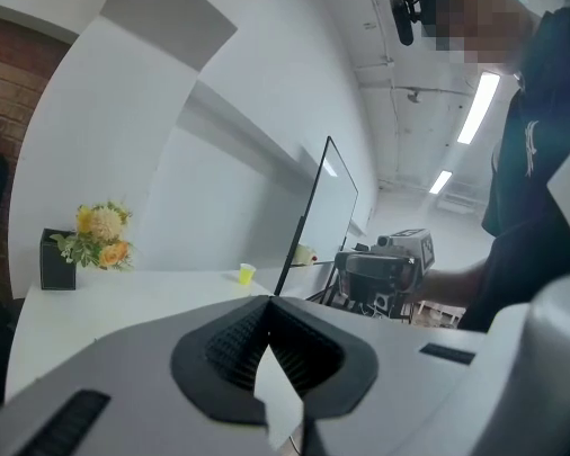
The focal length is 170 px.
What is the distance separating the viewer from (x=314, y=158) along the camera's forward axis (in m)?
1.255

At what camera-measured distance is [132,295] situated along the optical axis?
33.5 cm

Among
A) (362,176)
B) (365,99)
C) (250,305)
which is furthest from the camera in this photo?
(362,176)

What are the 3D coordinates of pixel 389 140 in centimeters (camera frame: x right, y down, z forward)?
(200.6, -161.9, 273.7)

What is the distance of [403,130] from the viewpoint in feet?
8.107

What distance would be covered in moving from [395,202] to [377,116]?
307.0cm

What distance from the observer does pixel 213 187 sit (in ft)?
2.635

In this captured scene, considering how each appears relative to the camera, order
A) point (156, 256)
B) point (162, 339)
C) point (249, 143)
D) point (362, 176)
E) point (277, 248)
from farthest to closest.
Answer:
point (362, 176) → point (277, 248) → point (249, 143) → point (156, 256) → point (162, 339)

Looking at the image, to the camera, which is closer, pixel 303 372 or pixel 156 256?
pixel 303 372

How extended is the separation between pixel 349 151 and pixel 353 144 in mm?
146

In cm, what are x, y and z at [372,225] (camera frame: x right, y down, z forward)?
(255.6, -4.4, 473.8)

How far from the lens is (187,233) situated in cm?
76.1

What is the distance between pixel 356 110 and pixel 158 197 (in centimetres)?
240.6

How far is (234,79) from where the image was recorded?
54.7 centimetres

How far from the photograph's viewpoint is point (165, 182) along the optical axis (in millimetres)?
601

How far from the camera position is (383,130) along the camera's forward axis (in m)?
2.530

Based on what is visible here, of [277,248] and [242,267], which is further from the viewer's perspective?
[277,248]

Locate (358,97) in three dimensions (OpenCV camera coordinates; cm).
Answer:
(103.7, -173.5, 184.4)

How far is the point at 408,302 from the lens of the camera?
254 millimetres

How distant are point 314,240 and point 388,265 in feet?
3.421

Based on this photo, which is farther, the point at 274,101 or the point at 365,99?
the point at 365,99

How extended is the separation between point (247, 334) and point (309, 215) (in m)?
1.011

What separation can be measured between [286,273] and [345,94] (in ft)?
6.187
